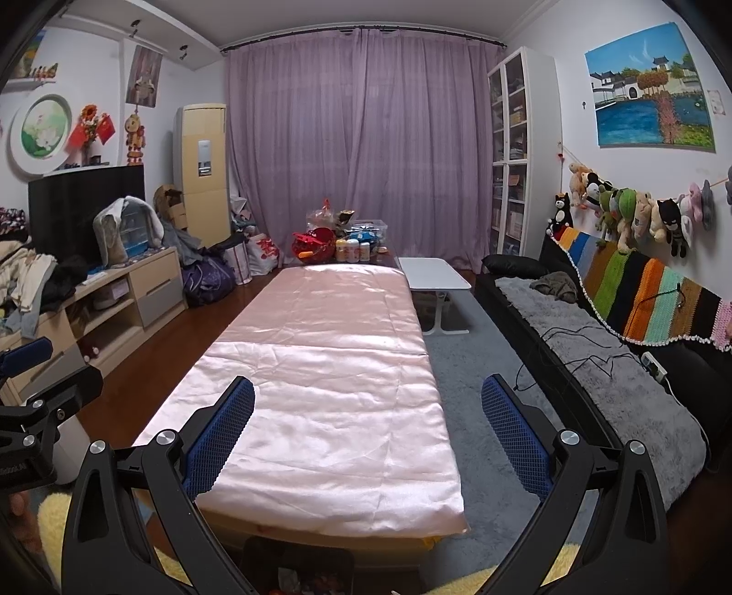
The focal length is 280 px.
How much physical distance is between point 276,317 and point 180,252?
1517mm

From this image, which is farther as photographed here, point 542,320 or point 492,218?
point 492,218

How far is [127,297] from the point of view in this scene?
48.80 inches

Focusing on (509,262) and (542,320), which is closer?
(542,320)

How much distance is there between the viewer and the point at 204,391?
0.480 metres

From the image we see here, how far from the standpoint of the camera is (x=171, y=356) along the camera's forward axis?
1246mm

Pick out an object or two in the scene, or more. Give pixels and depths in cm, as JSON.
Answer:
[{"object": "grey rug", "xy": [466, 412], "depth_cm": 92.7}, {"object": "small white side table", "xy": [433, 273], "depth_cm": 158.6}]

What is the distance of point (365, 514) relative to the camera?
0.278 meters

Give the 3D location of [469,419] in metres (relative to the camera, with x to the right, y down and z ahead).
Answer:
(0.371, 0.418, 0.892)

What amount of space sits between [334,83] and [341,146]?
671 mm

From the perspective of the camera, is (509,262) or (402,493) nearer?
(402,493)

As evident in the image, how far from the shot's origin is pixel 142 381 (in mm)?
1035

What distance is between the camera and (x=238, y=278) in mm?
2233

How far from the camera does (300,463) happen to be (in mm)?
352

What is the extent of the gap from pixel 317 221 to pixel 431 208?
1.345 meters

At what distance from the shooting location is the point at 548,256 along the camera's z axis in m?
1.665

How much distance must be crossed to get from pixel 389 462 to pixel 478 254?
249.8cm

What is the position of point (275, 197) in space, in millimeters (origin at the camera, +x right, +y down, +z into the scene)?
(-866, -998, 2493)
